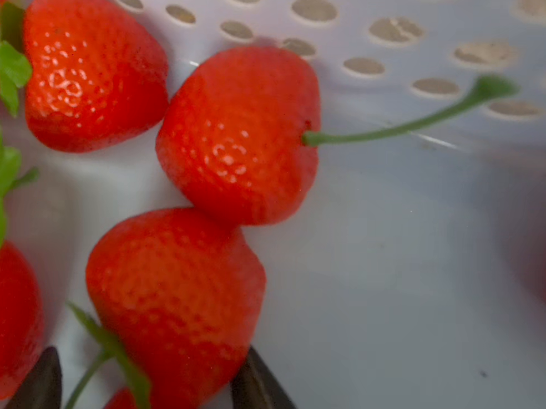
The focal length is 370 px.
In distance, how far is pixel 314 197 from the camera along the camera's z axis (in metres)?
0.111

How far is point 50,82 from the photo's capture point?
7.1 cm

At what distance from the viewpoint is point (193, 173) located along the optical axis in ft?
0.255

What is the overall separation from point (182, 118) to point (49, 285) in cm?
6.1

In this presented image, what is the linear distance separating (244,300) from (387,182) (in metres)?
0.053

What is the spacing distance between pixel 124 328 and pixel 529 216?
10.1 centimetres

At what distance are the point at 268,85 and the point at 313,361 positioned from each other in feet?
0.225

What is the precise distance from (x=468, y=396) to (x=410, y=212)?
0.136 ft

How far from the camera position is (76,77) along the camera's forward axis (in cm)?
7.2

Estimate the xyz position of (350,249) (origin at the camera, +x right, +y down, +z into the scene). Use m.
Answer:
(0.018, 0.010, 0.111)

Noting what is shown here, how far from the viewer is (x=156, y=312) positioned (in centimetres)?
7.1

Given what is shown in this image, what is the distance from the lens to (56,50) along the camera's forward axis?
0.070 metres

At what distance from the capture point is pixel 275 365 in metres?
0.108

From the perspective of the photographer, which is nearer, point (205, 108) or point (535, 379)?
point (205, 108)

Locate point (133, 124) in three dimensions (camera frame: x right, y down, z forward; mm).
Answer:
(-33, -18, 85)

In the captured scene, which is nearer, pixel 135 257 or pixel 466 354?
pixel 135 257

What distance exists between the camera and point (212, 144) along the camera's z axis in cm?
7.5

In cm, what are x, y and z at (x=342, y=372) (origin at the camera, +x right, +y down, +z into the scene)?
(1.5, 3.9, 11.0)

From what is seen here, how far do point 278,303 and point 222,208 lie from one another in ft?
0.128

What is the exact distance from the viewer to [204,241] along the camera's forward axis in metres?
0.077

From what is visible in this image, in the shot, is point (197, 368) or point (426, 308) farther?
point (426, 308)
